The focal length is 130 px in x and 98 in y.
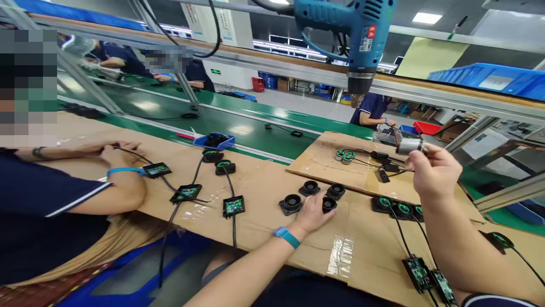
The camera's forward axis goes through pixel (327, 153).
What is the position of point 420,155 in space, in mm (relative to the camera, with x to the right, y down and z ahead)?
(160, 5, 229)

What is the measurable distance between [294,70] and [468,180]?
1118 millimetres

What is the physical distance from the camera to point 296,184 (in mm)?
544

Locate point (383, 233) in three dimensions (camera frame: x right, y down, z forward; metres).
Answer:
(0.176, 0.336, 0.420)

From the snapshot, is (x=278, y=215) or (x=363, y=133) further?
(x=363, y=133)

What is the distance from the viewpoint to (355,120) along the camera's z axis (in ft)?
4.183

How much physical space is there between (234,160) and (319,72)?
1.926 feet

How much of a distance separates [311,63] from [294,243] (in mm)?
630

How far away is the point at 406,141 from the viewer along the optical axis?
0.247m

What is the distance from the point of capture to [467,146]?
3.079 feet

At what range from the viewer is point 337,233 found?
1.342 ft

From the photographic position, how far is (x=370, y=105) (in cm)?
115.1

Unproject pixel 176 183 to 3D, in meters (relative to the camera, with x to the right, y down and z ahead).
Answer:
(-0.527, 0.137, 0.464)

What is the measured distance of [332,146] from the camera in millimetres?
795

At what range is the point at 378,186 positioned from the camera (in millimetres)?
567

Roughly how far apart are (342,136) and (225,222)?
0.800 metres

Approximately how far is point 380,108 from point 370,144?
0.593m

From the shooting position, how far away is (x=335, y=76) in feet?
1.328

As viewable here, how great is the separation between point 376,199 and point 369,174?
14.6cm
